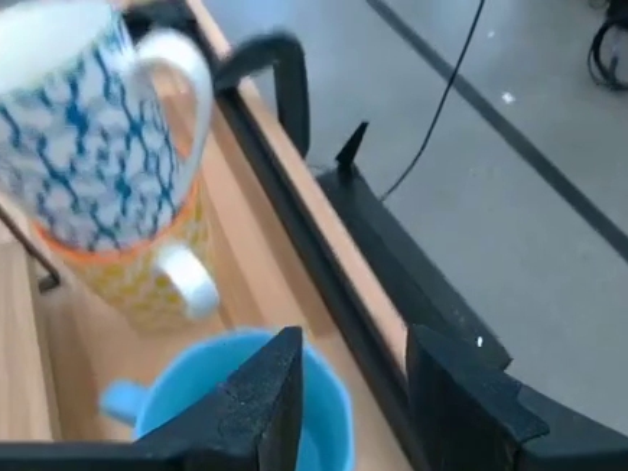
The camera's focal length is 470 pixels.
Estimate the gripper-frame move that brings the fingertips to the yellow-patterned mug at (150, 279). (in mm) 97 millimetres to the left, 40 millimetres down, 132 millimetres forward
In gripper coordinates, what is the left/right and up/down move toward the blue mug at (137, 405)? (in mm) 90 millimetres to the left, 78 millimetres down
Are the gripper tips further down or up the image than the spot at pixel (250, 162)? Down
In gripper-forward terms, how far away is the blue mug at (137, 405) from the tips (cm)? Approximately 7.8 centimetres
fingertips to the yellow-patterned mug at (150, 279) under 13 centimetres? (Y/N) N
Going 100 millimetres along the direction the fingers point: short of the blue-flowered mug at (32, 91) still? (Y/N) N
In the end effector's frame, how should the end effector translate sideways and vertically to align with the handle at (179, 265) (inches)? 3.1 inches to the left, 1.1 inches down
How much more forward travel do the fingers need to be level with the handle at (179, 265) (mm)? Approximately 123 millimetres
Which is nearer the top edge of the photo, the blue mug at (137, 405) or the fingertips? The fingertips
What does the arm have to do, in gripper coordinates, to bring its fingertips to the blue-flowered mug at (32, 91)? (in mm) 110 millimetres to the left, 54 millimetres up, 79 millimetres forward
